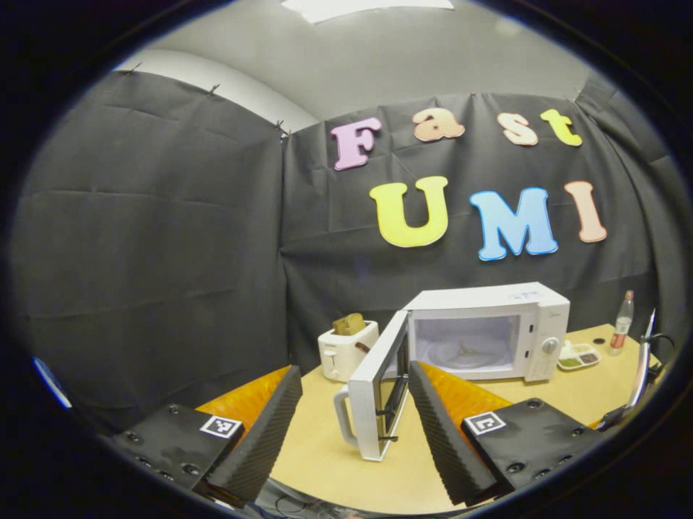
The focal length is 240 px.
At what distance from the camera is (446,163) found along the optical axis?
90.3cm

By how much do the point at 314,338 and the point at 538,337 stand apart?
38.78 inches

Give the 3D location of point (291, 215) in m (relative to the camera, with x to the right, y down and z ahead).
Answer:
(-0.285, -0.263, 1.161)

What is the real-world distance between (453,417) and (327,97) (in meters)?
3.285

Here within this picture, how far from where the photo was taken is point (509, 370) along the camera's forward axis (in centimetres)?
43.0

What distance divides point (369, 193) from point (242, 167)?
66.7 centimetres

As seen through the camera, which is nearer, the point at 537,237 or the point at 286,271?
the point at 537,237

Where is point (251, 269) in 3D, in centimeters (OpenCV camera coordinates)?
(-42.5, 5.2, 97.1)

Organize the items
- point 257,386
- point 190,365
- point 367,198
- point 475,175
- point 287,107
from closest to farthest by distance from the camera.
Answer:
1. point 257,386
2. point 190,365
3. point 475,175
4. point 367,198
5. point 287,107

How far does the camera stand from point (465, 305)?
51.8 centimetres

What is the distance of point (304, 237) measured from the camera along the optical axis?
1114mm

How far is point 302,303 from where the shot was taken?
43.83 inches

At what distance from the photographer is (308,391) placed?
0.591 m

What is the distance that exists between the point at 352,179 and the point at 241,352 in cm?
105.2

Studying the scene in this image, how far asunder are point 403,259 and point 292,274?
1.821ft

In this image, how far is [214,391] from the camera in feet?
2.105

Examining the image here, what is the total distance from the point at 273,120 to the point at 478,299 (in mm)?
1816

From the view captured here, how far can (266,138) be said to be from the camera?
119.8 cm

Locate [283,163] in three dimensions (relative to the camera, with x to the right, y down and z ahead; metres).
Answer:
(-0.397, -0.684, 1.292)

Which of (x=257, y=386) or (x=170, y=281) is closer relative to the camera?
(x=257, y=386)

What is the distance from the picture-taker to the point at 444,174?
902 mm

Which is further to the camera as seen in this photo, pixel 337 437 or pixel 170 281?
pixel 170 281

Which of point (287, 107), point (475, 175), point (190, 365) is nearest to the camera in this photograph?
point (190, 365)
